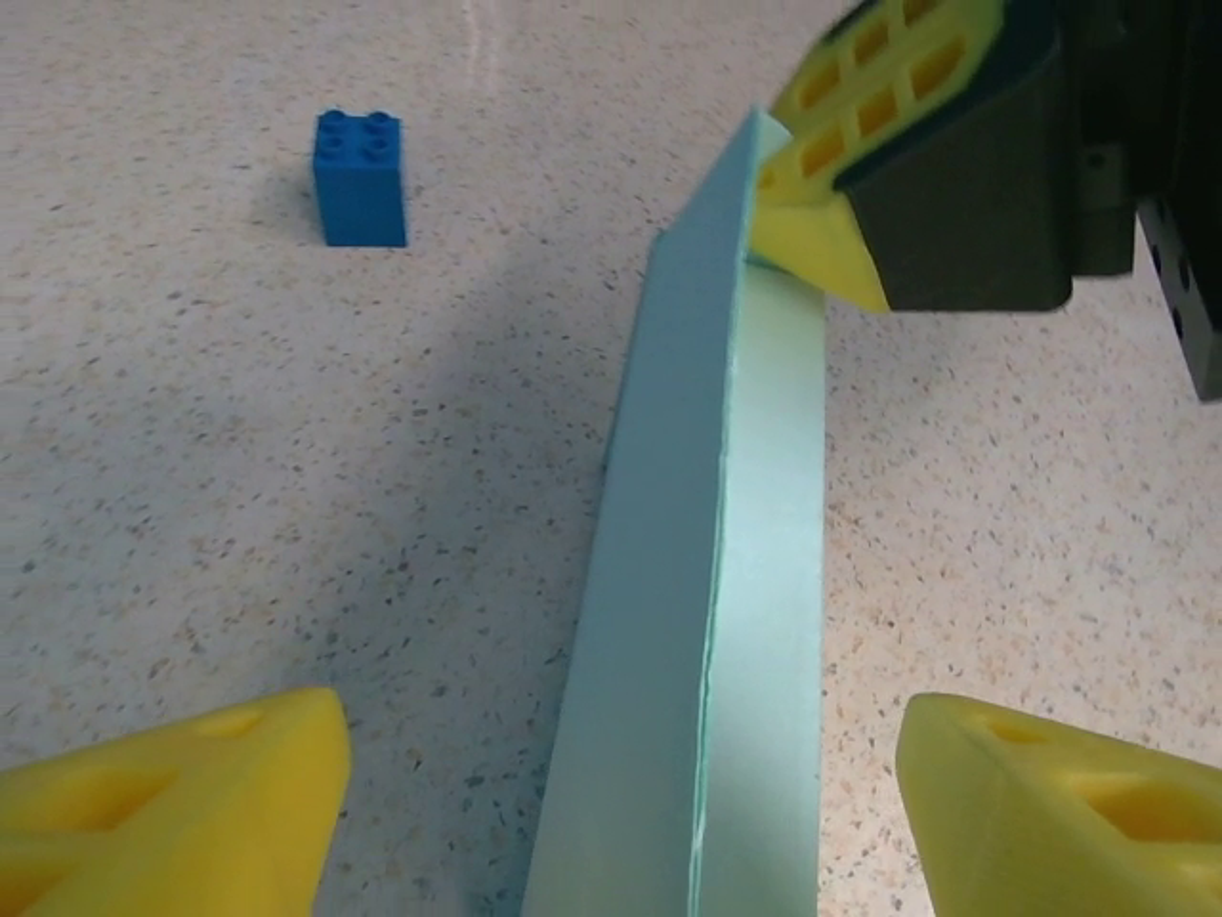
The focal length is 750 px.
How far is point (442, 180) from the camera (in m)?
0.330
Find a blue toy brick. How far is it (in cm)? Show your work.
Position in the image: (358, 151)
Endpoints: (359, 117), (359, 245)
Apparent size = 245 - 117 = 128 px
Physical size: about 4.8 cm
Distance = focal length * physical size / apparent size = 750 * 4.8 / 128 = 28.1 cm
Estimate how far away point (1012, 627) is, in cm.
24.7
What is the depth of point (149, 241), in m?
0.287
